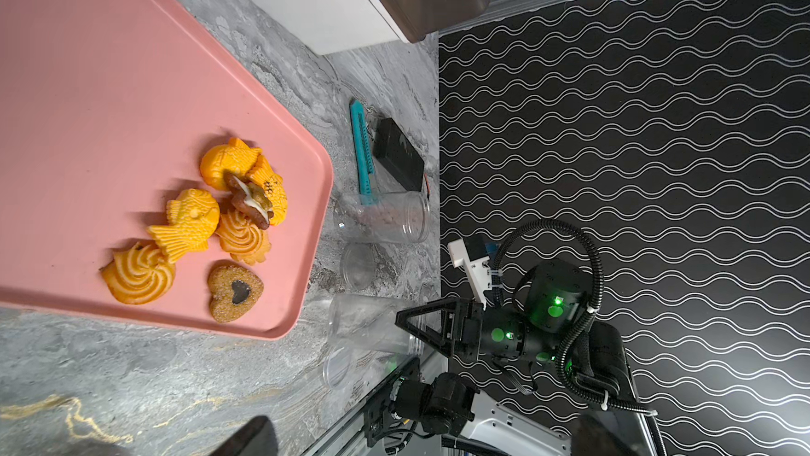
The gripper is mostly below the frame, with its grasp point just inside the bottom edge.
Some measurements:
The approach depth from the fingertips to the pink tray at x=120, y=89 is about 0.175 m.
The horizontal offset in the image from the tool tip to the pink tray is 0.208 m to the left.
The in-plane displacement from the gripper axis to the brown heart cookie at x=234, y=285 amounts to 0.175 m to the left and 0.059 m down.
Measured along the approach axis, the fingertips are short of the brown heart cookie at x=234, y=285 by 0.181 m.
